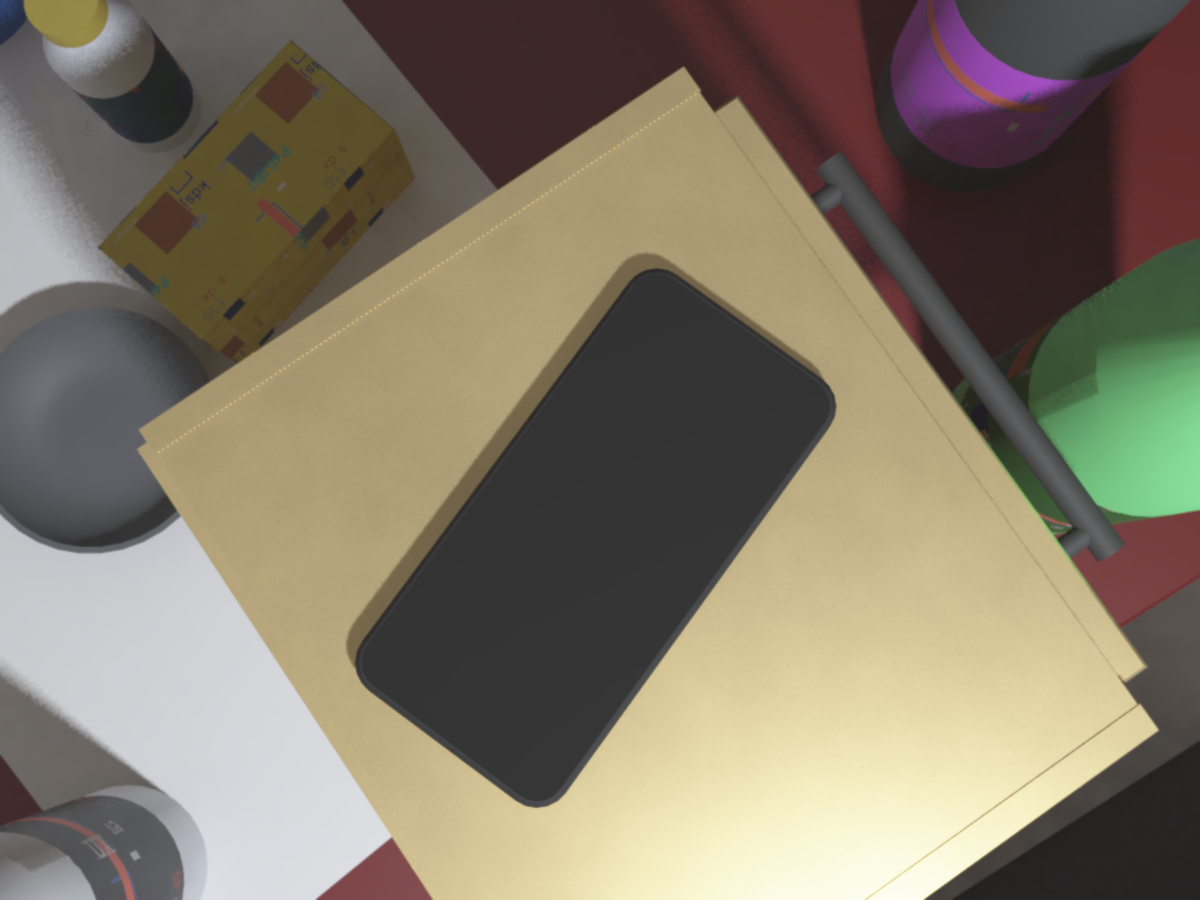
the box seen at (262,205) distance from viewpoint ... 66 cm
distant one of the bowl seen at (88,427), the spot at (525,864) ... the bowl seen at (88,427)
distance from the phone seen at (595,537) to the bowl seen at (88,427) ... 39 cm
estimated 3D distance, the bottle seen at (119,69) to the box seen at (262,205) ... 8 cm
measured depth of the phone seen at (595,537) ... 42 cm
